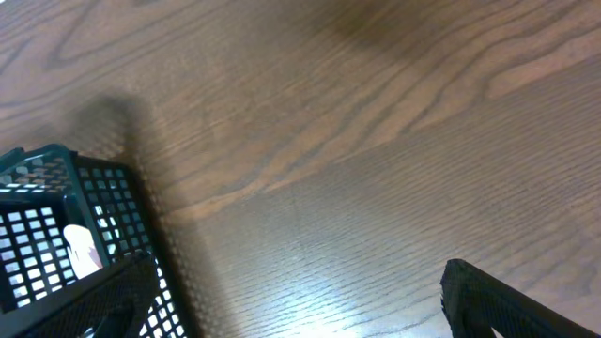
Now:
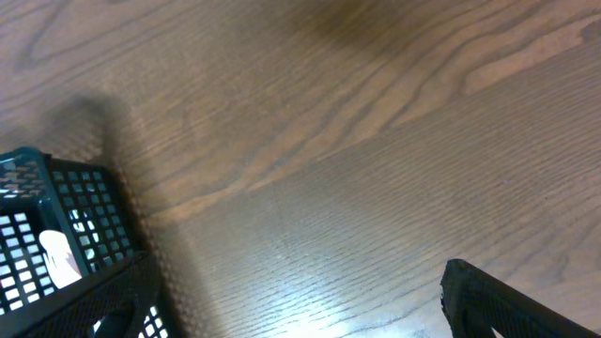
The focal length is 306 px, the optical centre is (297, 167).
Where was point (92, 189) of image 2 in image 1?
[114, 186]
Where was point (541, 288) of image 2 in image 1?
[566, 300]
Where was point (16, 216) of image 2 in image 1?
[42, 210]
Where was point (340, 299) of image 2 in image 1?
[355, 302]
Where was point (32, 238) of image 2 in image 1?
[57, 232]
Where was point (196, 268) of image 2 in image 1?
[213, 267]
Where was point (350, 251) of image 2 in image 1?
[367, 254]
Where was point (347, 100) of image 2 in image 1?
[367, 103]
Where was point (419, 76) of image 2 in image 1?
[441, 79]
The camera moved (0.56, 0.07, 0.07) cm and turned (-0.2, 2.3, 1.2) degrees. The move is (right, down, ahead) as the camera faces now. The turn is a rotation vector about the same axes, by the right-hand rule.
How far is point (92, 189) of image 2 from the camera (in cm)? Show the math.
Same point in image 1: (114, 186)
Lens distortion: small
With the camera's turn undone = (114, 186) rotated by (0.2, -2.3, -1.2) degrees = (97, 189)
Parallax in x = 97 - 92 = 5 px, too small to triangulate
Depth ≈ 29.2 cm
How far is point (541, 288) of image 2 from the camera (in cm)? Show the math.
Same point in image 1: (566, 300)
Lens distortion: small
With the camera's turn undone = (566, 300) rotated by (0.2, -2.3, -1.2) degrees = (547, 289)
Parallax in x = 547 - 541 = 6 px, too small to triangulate
Depth ≈ 26.0 cm
